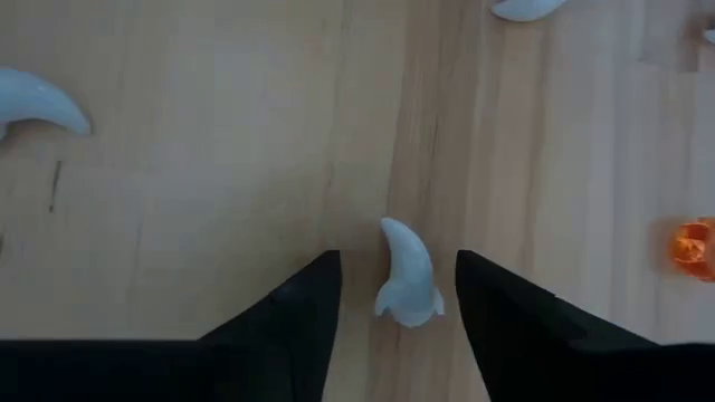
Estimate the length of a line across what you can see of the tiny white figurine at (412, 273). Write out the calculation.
Physical span ≈ 2.7 cm
Edges: (408, 326), (415, 234)
Span in the image = √((415 − 408)² + (326 − 234)²) = 92 px
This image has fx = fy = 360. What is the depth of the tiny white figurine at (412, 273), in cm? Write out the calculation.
Depth = focal length × physical span / span in the image = 360 × 2.7 / 92 = 10.6 cm
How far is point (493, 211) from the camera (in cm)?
11.2
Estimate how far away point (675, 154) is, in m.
0.128
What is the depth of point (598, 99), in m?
0.121
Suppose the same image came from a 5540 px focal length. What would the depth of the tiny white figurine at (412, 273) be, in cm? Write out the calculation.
Depth = focal length × physical span / span in the image = 5540 × 2.7 / 92 = 162.6 cm
